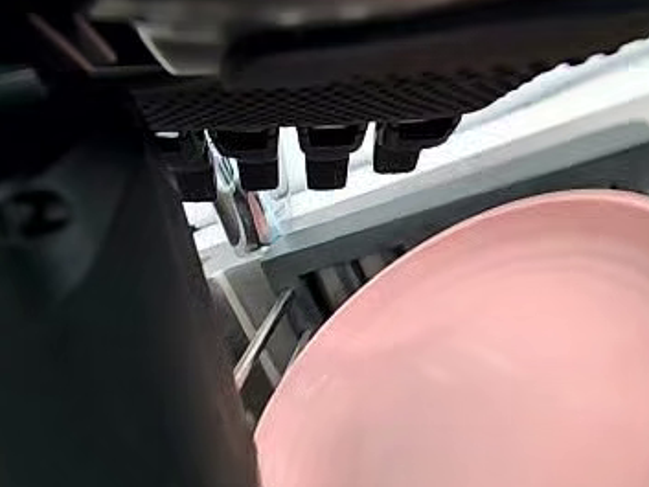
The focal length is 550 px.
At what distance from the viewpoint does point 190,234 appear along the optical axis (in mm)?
69

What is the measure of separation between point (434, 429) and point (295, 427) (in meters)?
0.07

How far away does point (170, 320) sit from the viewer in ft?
0.19

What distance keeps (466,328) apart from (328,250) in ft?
0.36

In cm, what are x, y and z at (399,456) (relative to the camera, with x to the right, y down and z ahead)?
(3.0, 8.5, 21.7)

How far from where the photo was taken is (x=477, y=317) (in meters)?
0.25

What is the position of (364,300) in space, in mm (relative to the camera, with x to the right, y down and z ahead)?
(20, 30, 283)

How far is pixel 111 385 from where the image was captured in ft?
0.17

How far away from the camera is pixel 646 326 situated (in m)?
0.18

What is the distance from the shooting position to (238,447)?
7.1cm

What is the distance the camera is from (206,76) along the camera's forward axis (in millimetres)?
60

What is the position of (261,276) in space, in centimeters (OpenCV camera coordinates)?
(-4.1, 2.2, 35.6)

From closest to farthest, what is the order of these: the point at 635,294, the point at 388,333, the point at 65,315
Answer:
1. the point at 65,315
2. the point at 635,294
3. the point at 388,333

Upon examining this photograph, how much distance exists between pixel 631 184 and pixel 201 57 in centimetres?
27.2

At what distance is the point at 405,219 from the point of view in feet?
1.03

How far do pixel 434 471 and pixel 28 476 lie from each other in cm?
17.7

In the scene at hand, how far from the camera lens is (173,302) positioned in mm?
60

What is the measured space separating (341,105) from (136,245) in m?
0.03

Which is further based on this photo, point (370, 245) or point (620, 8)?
point (370, 245)

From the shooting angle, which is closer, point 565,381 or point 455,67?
point 455,67

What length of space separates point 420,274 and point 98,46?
23.3 cm

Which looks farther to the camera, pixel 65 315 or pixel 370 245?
pixel 370 245

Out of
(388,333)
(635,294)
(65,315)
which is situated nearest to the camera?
(65,315)
